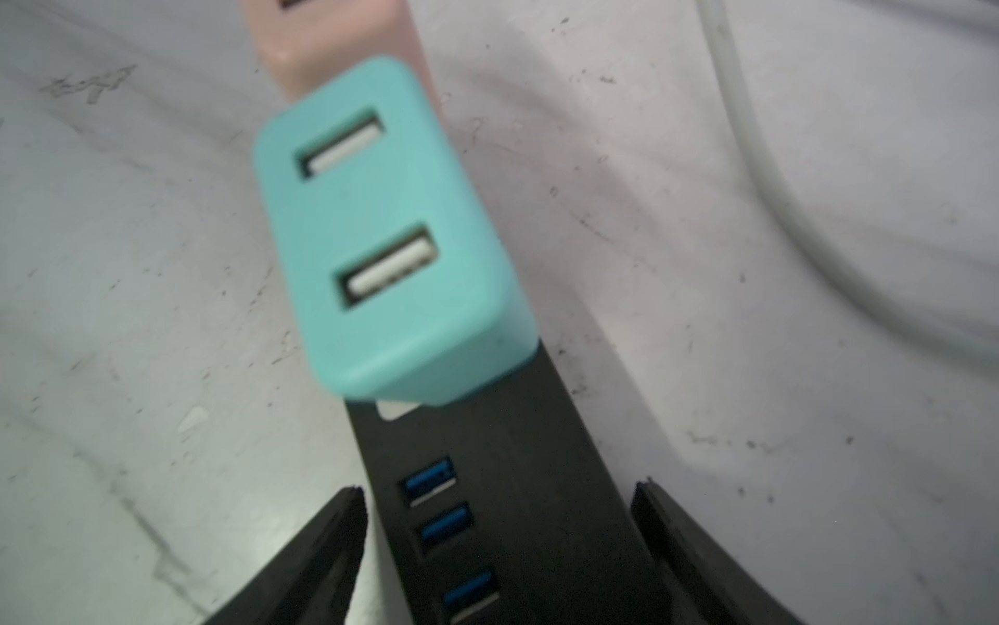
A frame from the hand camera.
- If the teal charger plug and the black power strip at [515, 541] were towed in a line straight toward the camera, would the black power strip be in front?
a: yes
b: no
- b: no
- Were the two exactly the same model, which would appear tinier in this gripper's view, the black power strip or the teal charger plug?
a: the black power strip
b: the teal charger plug
- a: the black power strip
- Taking the top-left corner as the origin, which would have the minimum y pixel coordinate, the teal charger plug or the black power strip?
a: the teal charger plug
b: the black power strip
- a: the teal charger plug
